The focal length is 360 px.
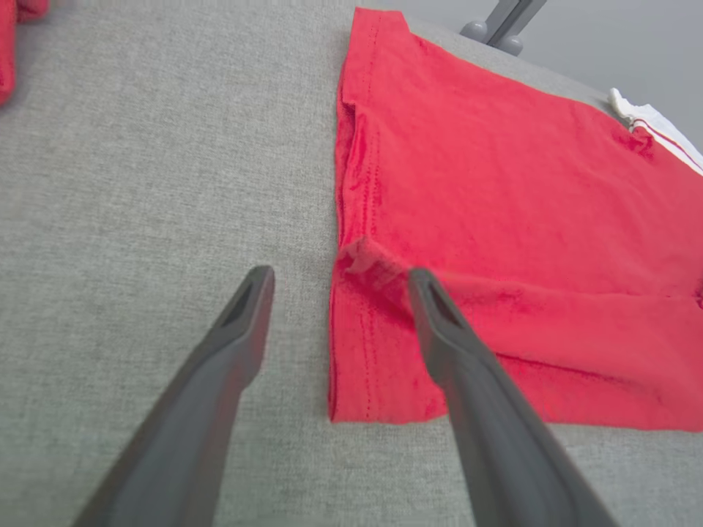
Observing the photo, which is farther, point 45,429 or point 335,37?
point 335,37

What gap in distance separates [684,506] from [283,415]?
0.22m

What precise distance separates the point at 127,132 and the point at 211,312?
9.3 centimetres

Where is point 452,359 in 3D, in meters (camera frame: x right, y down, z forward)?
(0.021, 0.020, 0.076)

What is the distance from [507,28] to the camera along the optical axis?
55.0cm

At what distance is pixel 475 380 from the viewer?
0.07 meters

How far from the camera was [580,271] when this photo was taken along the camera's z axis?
209 millimetres

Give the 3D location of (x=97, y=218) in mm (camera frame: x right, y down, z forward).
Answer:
(-102, -18, 142)

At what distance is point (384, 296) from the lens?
16.3 centimetres

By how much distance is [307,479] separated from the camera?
0.443 feet

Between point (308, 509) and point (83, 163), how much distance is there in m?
0.17

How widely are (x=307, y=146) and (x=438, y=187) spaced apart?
7.5 centimetres

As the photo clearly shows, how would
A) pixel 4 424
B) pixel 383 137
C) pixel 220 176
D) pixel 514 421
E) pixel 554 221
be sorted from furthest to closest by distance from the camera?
pixel 554 221 → pixel 383 137 → pixel 220 176 → pixel 4 424 → pixel 514 421

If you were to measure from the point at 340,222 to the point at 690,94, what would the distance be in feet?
2.69

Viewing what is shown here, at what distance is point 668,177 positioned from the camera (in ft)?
0.95

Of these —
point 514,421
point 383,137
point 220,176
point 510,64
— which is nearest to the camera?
point 514,421

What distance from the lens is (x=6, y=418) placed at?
114 mm

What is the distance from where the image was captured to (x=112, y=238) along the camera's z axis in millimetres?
141

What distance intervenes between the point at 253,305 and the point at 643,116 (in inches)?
16.50

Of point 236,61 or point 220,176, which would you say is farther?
point 236,61

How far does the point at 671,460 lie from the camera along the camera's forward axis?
0.19m

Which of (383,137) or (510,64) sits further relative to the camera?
(510,64)

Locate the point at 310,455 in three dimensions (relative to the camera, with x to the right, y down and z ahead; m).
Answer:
(-0.016, 0.073, 0.137)
